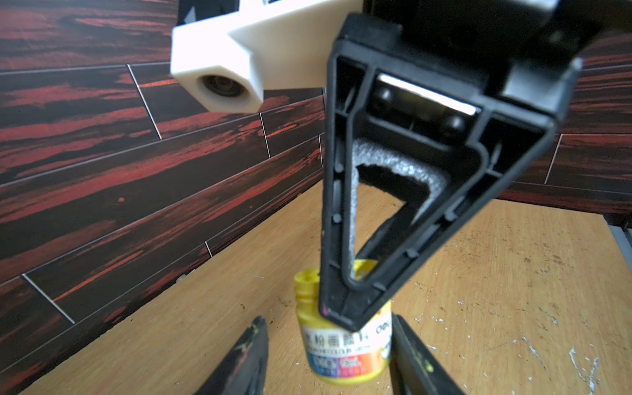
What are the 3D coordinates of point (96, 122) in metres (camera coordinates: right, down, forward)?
(-0.337, -0.107, 0.326)

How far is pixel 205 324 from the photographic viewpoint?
0.365m

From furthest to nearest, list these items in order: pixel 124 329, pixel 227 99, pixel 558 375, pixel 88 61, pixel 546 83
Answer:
1. pixel 124 329
2. pixel 88 61
3. pixel 558 375
4. pixel 227 99
5. pixel 546 83

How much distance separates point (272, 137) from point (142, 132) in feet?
0.933

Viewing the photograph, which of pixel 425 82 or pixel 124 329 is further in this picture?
pixel 124 329

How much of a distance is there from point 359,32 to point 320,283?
0.224ft

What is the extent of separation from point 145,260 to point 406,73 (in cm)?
52.4

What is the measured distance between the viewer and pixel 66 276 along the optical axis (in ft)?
1.100

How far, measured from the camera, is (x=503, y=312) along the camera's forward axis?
12.44 inches

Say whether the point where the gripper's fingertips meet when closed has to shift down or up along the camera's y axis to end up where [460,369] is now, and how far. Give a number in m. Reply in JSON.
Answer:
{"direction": "down", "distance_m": 0.141}

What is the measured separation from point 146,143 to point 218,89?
1.262ft

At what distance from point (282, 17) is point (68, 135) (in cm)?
41.4

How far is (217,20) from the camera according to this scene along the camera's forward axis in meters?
0.079

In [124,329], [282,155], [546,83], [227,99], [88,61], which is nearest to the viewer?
[546,83]

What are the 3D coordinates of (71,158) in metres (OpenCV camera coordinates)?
(-0.360, -0.056, 0.314)

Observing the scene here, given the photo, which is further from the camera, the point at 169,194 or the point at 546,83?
the point at 169,194

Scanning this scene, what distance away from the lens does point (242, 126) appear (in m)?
0.518

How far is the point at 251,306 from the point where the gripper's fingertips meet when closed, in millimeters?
336

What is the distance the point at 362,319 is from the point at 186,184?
0.479 m

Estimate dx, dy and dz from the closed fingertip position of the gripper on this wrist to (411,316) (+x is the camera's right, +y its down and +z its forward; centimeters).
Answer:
(13.0, 11.2, 23.5)

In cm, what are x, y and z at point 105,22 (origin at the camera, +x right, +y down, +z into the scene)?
(-31.1, -23.5, 31.4)

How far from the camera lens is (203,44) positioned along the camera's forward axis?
82 millimetres

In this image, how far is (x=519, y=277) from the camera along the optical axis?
0.360 meters

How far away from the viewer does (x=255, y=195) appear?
1.930ft

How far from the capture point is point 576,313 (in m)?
0.302

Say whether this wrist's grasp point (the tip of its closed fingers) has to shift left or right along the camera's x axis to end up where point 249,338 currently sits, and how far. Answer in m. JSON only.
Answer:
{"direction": "left", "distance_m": 0.027}

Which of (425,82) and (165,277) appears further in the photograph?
(165,277)
